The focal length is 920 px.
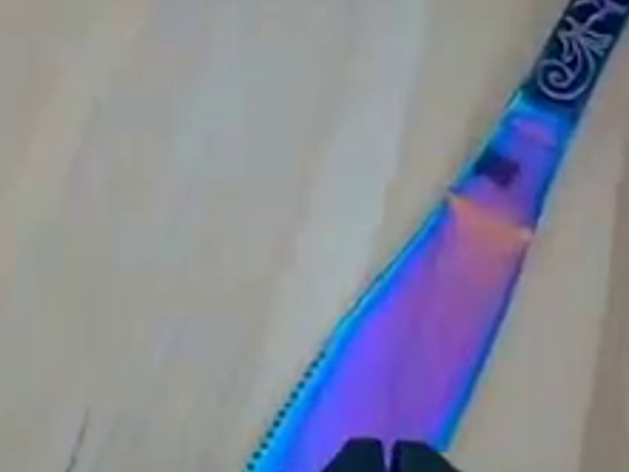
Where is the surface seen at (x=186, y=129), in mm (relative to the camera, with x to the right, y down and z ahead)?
(-21, -17, 150)

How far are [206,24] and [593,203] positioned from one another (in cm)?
7.2

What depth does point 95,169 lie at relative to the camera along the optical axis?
0.14 m

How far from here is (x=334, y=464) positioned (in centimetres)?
9.6

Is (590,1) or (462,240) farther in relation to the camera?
(590,1)

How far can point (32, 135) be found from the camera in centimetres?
14.5

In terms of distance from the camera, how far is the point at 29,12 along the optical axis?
0.16 metres

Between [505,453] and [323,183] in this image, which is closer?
[505,453]

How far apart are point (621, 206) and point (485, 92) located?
1.21 inches

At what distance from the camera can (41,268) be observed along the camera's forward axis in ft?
0.43

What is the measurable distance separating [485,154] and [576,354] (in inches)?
1.44

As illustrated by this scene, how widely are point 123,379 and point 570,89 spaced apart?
91 millimetres

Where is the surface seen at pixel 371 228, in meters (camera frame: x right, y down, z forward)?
(0.009, -0.001, 0.144)

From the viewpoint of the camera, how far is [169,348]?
129 millimetres

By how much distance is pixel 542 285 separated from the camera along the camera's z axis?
0.461 feet

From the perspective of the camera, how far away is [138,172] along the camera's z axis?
0.14m

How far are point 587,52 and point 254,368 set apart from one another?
85mm

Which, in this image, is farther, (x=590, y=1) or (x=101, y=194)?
(x=590, y=1)

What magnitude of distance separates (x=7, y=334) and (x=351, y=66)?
0.07m

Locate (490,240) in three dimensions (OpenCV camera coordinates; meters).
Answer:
(0.027, 0.001, 0.142)

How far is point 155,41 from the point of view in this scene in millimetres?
159
